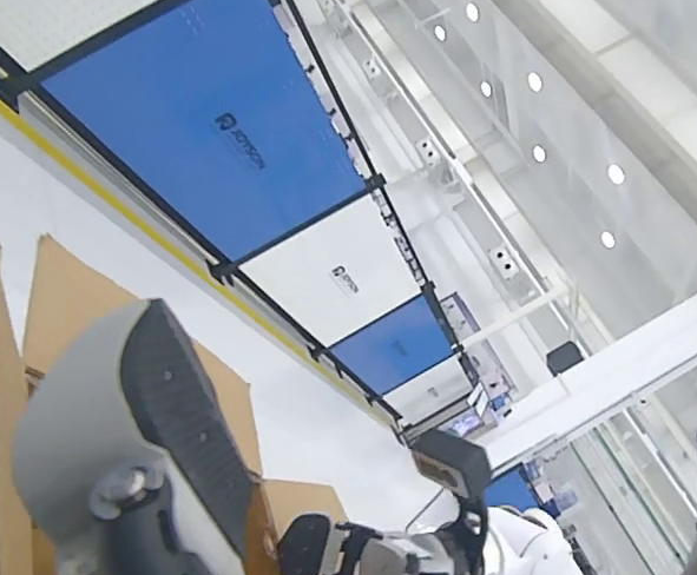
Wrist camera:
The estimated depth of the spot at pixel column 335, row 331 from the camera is 4.69 m.
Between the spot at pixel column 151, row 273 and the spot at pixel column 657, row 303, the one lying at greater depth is the spot at pixel column 657, row 303.
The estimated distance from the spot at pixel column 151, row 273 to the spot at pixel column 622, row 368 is 6.50 m.
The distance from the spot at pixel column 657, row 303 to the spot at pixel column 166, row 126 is 8.68 m.
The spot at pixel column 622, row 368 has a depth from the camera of 7.20 m.
